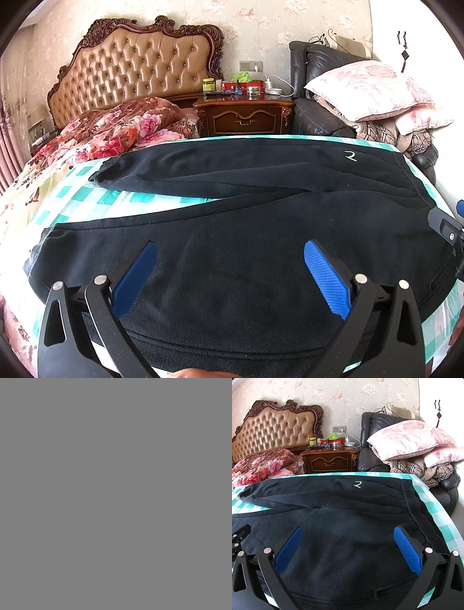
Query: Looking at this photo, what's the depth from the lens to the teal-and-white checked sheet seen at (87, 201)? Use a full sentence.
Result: The estimated depth of the teal-and-white checked sheet seen at (87, 201) from the camera is 0.33 m.
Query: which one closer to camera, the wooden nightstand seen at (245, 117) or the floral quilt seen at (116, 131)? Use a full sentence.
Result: Depth-wise, of the wooden nightstand seen at (245, 117) and the floral quilt seen at (116, 131), the nearer is the floral quilt.
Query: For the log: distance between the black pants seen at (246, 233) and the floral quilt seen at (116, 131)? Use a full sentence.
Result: The distance of the black pants seen at (246, 233) from the floral quilt seen at (116, 131) is about 0.85 m.
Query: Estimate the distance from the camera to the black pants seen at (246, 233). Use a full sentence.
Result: The distance between the lens and the black pants seen at (246, 233) is 0.23 m.
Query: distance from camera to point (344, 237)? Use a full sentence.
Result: The distance between the lens and point (344, 237) is 0.20 m.
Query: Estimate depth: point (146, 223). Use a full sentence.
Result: The camera depth at point (146, 223) is 0.25 m.
